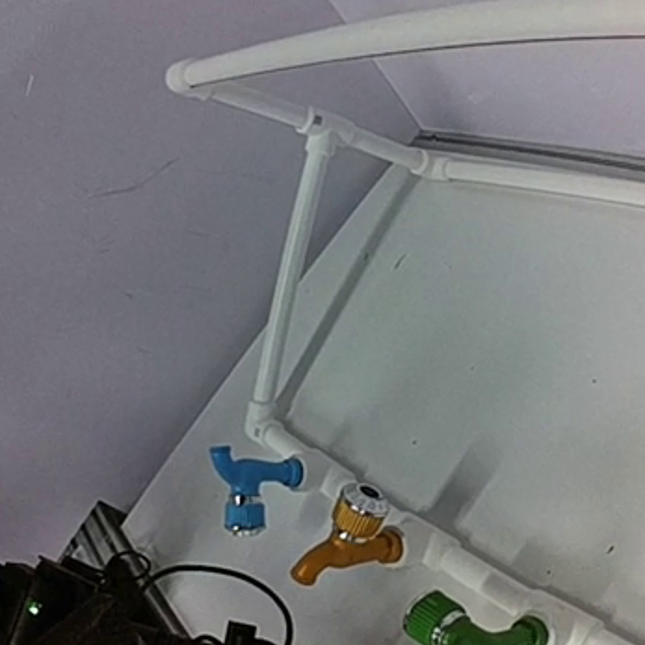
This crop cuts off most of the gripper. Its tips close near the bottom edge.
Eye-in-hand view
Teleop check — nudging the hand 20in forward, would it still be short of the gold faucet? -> no
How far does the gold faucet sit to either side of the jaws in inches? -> left: 1.5
